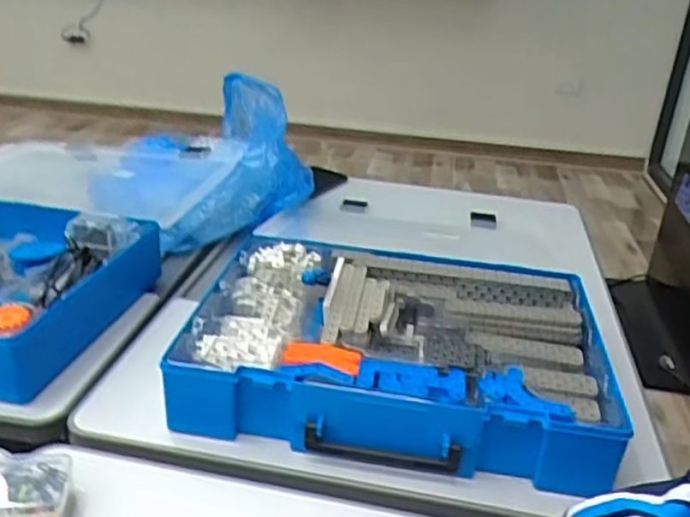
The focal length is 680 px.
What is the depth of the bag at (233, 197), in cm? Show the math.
Edge pixels: (159, 232), (312, 172)
Physical size ≈ 23.6 cm
Size in pixels = √((312 − 159)² + (232 − 172)²) = 164 px
Distance = focal length × physical size ÷ size in pixels = 680 × 23.6 ÷ 164 = 97.9 cm
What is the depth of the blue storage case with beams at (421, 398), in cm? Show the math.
Edge pixels: (161, 357), (633, 434)
Physical size ≈ 44.2 cm
Size in pixels = √((633 − 161)² + (434 − 357)²) = 478 px
Distance = focal length × physical size ÷ size in pixels = 680 × 44.2 ÷ 478 = 62.9 cm
